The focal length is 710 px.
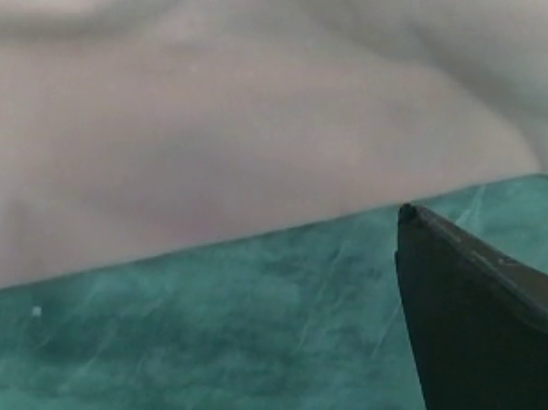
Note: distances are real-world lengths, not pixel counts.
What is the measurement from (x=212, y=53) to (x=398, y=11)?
0.052m

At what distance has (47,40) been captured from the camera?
17.5 centimetres

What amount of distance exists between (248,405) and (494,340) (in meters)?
0.119

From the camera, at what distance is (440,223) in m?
0.132

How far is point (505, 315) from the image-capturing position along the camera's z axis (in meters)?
0.096

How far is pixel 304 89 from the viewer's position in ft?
0.640

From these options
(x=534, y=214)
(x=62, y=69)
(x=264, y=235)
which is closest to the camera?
(x=62, y=69)

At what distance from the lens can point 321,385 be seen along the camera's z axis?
0.697 feet

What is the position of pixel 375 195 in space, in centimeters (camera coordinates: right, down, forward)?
(2.9, -0.3, 20.6)

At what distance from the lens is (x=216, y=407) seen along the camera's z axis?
8.09 inches

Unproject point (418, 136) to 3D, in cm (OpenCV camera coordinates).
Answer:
(4.1, -2.0, 20.6)

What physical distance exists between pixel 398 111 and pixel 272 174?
0.134ft

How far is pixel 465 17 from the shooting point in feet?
0.593

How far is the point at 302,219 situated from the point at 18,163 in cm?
7.9

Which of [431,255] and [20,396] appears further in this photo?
[20,396]

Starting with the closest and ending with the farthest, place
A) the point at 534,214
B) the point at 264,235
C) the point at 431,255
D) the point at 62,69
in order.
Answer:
the point at 431,255
the point at 62,69
the point at 264,235
the point at 534,214

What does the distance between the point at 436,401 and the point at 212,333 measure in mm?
86

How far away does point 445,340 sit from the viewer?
0.402 feet

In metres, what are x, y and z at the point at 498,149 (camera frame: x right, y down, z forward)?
(0.066, -0.017, 0.213)

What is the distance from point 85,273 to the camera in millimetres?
189

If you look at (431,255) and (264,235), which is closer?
(431,255)
